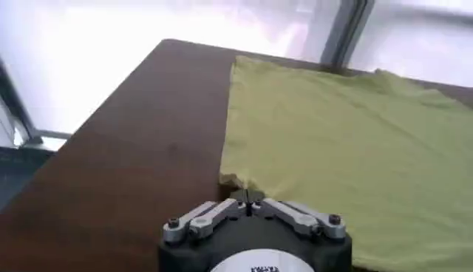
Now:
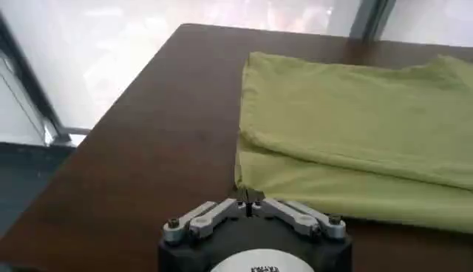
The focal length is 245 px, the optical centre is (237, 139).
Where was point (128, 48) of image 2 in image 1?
[111, 56]
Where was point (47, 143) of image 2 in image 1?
[16, 145]
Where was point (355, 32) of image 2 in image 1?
[325, 59]
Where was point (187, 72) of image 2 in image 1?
[166, 88]
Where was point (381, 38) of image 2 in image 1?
[348, 66]
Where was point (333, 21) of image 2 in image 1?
[307, 47]
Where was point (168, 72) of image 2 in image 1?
[149, 87]
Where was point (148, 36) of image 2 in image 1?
[131, 47]
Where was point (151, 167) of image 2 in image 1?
[127, 177]
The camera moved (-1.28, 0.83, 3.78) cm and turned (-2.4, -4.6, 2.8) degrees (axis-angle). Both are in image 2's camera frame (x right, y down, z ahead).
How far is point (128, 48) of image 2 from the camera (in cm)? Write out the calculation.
In image 1: (111, 56)
Lens distortion: small
With the camera's turn undone = (111, 56) rotated by (2.4, 4.6, -2.8) degrees = (129, 53)
Disparity in y = 53 − 48 = 5 px, too small to triangulate
Depth by eye ≈ 87.4 cm
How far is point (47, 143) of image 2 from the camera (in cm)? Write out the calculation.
In image 1: (16, 145)
Lens distortion: small
With the camera's turn undone = (16, 145) rotated by (2.4, 4.6, -2.8) degrees = (50, 144)
Disparity in x = 50 − 47 = 3 px, too small to triangulate
Depth by eye ≈ 120.7 cm
